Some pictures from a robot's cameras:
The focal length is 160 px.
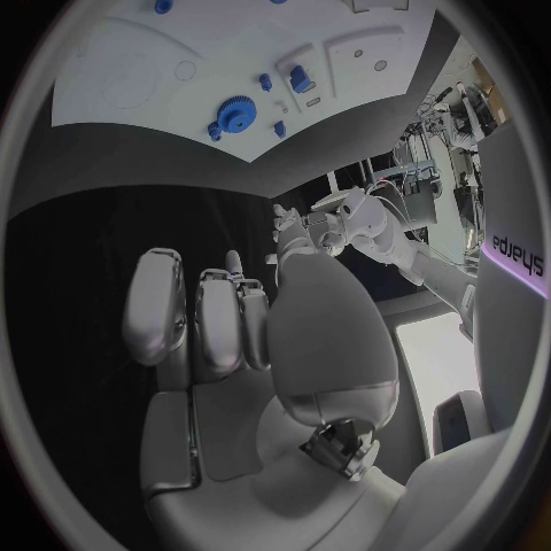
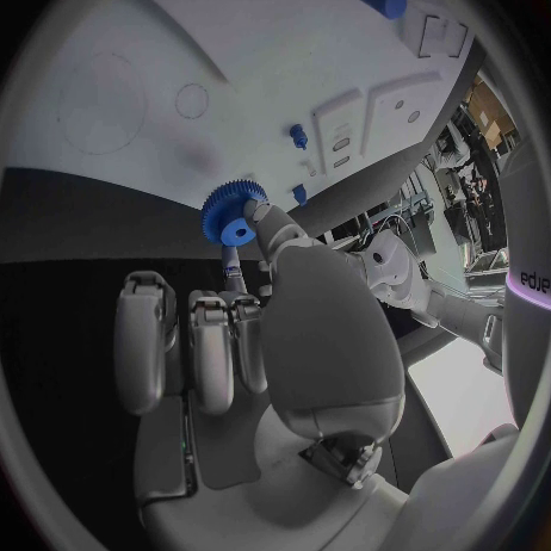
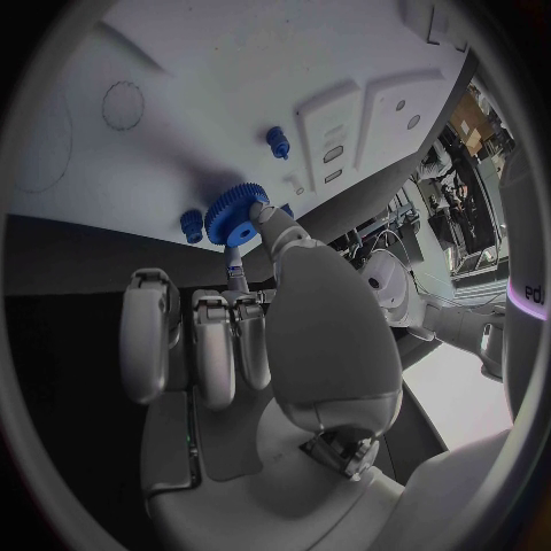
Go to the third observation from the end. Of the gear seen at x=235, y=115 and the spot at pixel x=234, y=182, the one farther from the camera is the spot at pixel x=234, y=182.
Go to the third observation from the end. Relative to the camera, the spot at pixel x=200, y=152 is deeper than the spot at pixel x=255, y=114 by 5.9 cm.
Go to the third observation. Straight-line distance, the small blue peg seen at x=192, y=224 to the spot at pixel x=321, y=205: 22.1 cm.
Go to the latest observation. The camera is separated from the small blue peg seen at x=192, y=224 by 12.8 cm.
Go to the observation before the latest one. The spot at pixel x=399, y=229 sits 126.9 cm from the camera.
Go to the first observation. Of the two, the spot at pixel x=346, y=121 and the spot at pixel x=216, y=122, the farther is the spot at pixel x=346, y=121.
